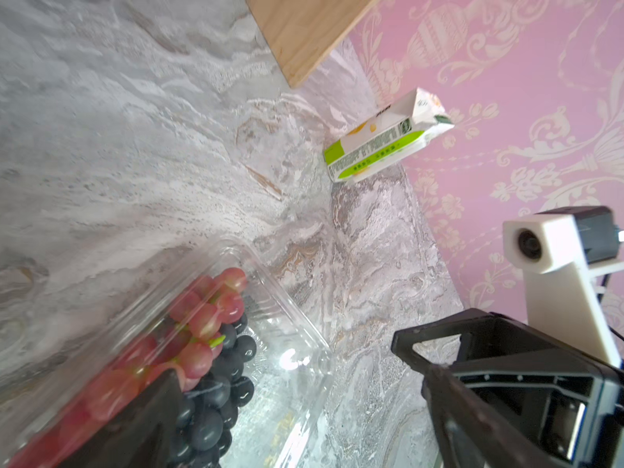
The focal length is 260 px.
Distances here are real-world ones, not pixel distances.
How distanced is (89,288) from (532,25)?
612 millimetres

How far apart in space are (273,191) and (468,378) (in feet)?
0.72

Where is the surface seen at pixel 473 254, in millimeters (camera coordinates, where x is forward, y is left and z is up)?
(556, -334, -40)

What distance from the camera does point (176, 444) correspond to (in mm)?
140

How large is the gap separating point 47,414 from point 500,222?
0.63 m

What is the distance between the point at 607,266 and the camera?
0.16 metres

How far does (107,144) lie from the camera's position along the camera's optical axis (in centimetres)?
19.0

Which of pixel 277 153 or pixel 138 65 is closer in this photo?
pixel 138 65

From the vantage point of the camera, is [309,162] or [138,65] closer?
[138,65]

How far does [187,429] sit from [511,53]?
0.59 metres

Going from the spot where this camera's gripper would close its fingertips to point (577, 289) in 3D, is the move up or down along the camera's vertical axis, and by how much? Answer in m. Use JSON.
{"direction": "up", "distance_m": 0.018}

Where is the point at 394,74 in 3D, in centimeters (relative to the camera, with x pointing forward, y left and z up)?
(52.5, -16.4, 29.9)

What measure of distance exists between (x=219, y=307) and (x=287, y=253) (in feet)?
0.40

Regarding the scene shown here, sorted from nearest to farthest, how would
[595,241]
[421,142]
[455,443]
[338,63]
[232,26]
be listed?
1. [455,443]
2. [595,241]
3. [421,142]
4. [232,26]
5. [338,63]

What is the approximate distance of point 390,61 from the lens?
1.715ft

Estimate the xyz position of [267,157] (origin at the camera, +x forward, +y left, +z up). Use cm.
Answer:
(28.9, 5.0, 7.9)

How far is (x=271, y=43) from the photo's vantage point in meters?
0.33

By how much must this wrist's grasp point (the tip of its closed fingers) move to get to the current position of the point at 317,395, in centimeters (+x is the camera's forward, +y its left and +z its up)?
(16.5, -0.8, -9.9)

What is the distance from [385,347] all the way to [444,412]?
0.908 ft

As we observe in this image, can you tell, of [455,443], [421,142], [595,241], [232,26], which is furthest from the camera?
[232,26]

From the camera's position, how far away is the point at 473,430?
0.238 feet

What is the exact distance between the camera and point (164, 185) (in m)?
0.21

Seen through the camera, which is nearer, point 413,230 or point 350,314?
point 350,314

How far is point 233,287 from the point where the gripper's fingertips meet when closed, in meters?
0.09

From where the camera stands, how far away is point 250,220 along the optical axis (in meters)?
0.26

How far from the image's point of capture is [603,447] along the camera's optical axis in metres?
0.13

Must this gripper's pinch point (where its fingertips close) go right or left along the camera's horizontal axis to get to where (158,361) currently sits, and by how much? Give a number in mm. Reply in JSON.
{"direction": "left", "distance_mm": 77}
